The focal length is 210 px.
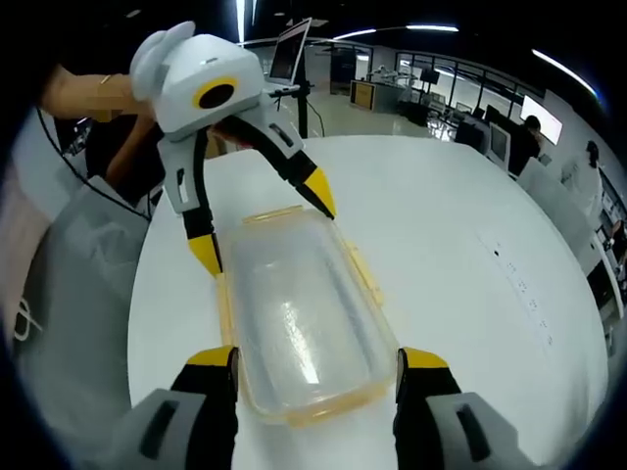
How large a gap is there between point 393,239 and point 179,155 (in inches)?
10.74

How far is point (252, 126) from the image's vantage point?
0.462 ft

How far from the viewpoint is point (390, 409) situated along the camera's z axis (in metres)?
0.142

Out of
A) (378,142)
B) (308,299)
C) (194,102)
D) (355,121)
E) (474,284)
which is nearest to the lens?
(194,102)

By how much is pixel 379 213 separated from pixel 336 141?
316 millimetres

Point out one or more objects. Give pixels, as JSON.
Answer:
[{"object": "clear plastic food container", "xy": [300, 313]}, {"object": "monitor", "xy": [295, 45]}]

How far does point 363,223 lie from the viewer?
29.7cm

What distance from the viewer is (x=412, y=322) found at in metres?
0.200

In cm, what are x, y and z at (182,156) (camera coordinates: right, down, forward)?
(-10.3, -7.2, 12.3)

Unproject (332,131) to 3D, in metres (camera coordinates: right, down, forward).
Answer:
(0.233, -1.640, 2.530)

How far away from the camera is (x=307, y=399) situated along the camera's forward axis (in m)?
0.128

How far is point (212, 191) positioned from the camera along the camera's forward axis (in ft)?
1.170

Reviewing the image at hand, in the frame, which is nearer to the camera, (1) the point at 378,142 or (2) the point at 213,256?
(2) the point at 213,256

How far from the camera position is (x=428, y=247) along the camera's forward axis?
0.271m

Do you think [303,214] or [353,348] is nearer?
[353,348]

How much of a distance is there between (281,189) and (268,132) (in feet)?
0.689

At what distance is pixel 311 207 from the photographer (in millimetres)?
319

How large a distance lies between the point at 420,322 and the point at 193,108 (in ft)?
0.923
